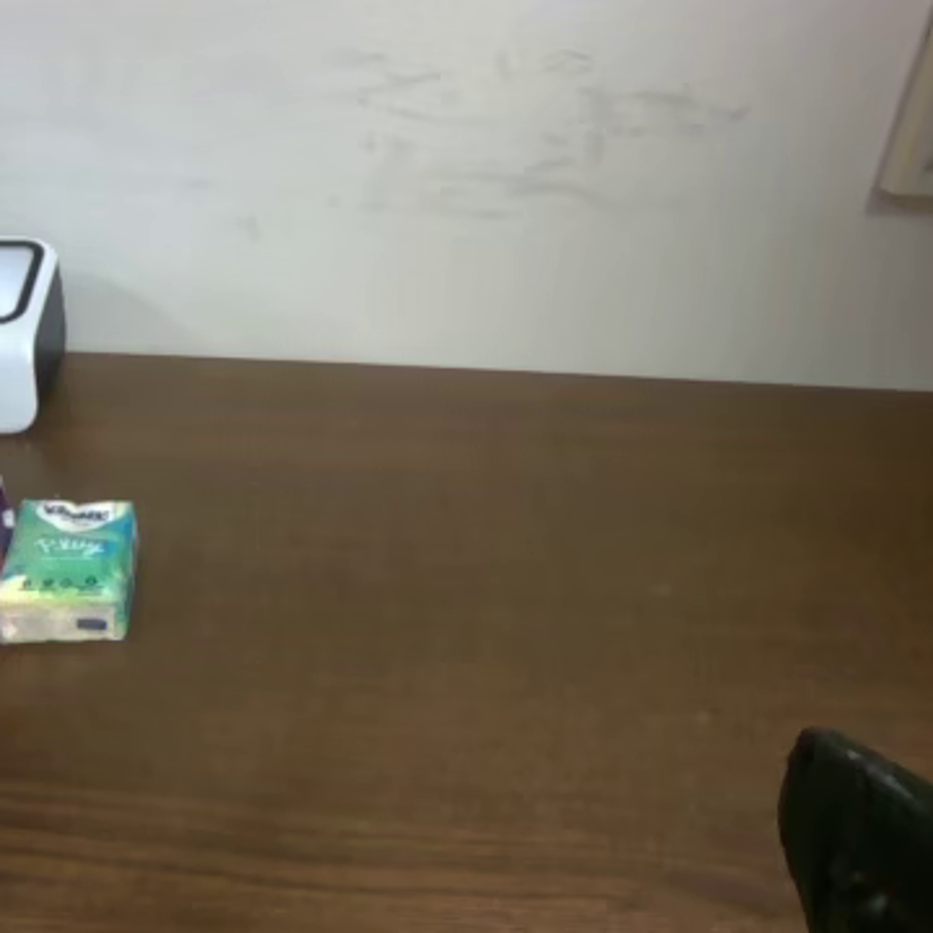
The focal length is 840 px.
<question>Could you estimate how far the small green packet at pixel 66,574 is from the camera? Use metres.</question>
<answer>About 0.352 metres.</answer>
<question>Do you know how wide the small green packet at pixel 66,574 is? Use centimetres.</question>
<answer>About 5.2 centimetres.</answer>
